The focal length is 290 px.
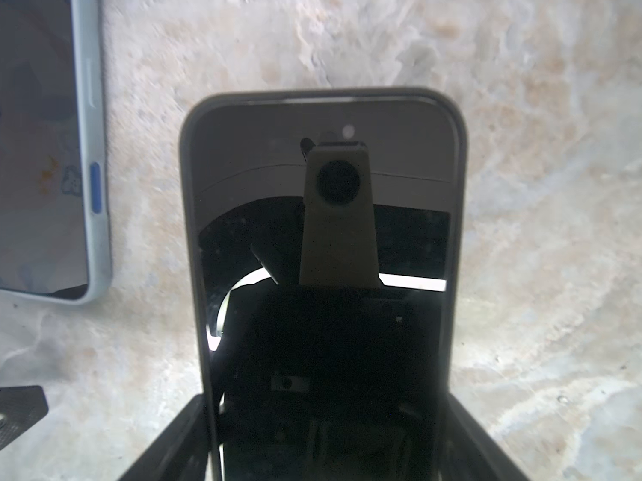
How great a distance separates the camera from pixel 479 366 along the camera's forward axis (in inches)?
5.06

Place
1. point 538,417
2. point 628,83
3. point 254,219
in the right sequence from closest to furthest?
point 254,219 < point 628,83 < point 538,417

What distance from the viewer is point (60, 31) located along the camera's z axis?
0.383ft

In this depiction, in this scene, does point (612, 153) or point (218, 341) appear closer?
point (218, 341)

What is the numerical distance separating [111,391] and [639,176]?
0.848ft

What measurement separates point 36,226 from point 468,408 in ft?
0.701

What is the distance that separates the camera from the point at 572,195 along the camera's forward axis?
11.4 centimetres

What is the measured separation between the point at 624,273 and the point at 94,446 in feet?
0.893

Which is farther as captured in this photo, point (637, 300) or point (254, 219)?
point (637, 300)

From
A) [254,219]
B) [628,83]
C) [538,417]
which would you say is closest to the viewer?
[254,219]

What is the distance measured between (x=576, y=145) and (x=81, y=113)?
0.654 feet

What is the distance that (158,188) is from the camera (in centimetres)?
13.3

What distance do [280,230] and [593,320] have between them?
0.449 feet

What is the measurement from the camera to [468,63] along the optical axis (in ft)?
0.368

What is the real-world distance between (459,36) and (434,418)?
128 millimetres

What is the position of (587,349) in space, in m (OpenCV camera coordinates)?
(0.114, 0.044, 0.122)

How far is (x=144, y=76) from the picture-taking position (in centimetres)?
12.7

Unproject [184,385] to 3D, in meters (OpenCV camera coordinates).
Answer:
(-0.070, 0.070, 0.147)

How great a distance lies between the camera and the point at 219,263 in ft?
0.271

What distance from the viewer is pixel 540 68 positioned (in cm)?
11.0

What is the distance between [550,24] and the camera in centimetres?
10.7

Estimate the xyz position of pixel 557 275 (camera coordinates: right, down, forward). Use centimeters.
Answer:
(9.9, 1.4, 11.9)

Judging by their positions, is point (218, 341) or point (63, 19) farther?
point (63, 19)
